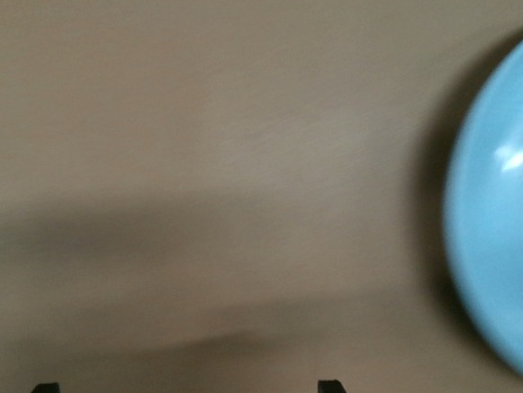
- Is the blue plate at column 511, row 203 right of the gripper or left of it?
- right
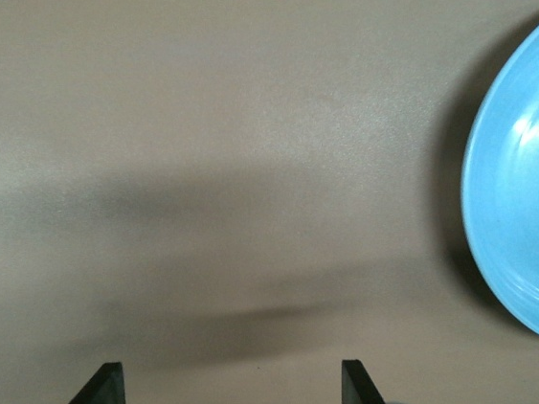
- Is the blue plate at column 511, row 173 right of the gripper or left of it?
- right
